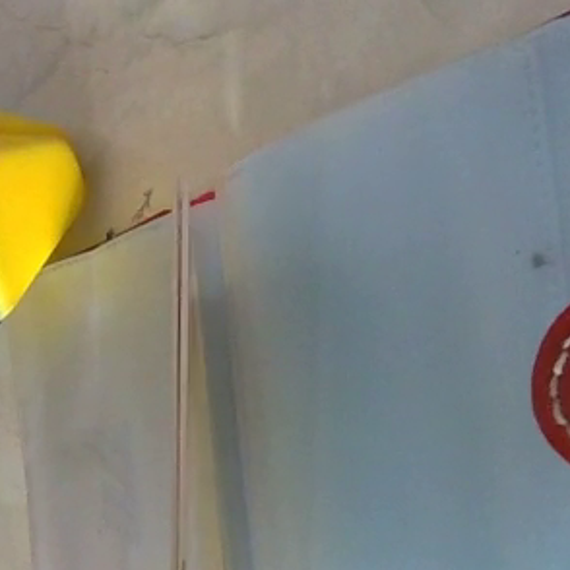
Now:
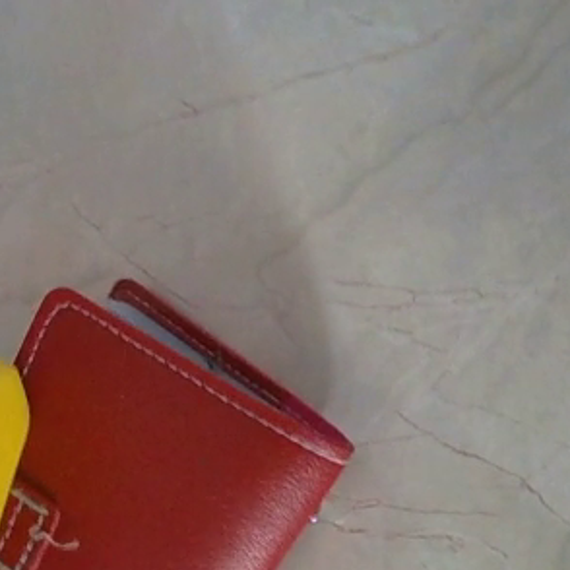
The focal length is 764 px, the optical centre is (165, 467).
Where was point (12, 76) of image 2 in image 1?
out of view
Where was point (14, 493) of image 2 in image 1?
[50, 261]
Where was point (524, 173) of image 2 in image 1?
out of view
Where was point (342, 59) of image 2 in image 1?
out of view
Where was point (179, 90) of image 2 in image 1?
out of view
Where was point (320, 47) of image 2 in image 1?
out of view
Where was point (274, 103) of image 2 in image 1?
out of view
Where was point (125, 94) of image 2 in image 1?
out of view
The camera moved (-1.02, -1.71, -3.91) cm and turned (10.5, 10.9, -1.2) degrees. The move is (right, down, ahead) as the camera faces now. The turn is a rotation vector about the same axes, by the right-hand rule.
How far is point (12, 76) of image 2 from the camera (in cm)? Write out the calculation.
Same point in image 1: out of view, so can't triangulate
Depth ~ 23.8 cm
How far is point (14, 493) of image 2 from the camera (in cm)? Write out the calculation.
Same point in image 1: (50, 261)
Lens distortion: small
With the camera's turn undone = (50, 261) rotated by (-10.5, -10.9, 1.2) degrees = (-96, 396)
Parallax in x = -96 - 14 = -110 px
Pixels from centre = -96 - 165 = -261 px
Depth = (focal length * move right - pixels from centre * move ahead) / parallax = (764 * (-1.02) - (-261) * (-3.91)) / (-110) = (-779.28 - 1020.51) / (-110) = -1799.79 / (-110) = 16.4 cm
